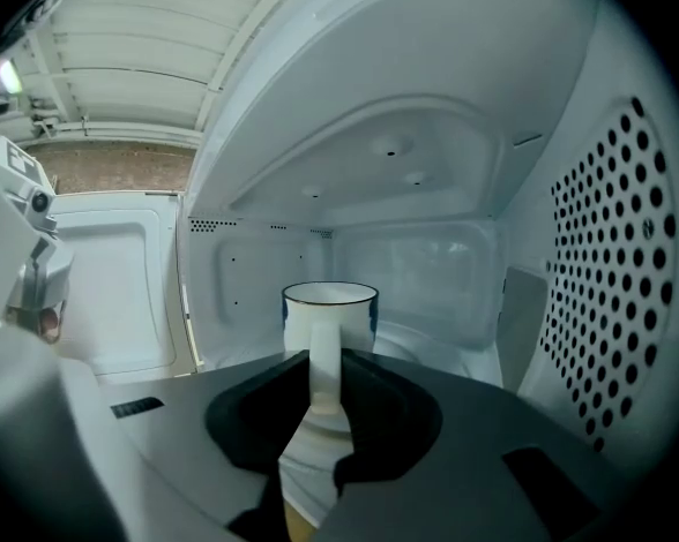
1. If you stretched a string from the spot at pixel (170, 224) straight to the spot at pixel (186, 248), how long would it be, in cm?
3.5 cm
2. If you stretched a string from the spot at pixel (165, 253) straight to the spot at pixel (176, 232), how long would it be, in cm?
2.7 cm
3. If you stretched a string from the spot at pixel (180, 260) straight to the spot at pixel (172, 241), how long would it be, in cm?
2.4 cm
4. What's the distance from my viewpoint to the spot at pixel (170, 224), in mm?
148 mm
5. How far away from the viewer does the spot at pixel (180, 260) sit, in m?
0.159 m
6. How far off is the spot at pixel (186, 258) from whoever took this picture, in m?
0.169 m
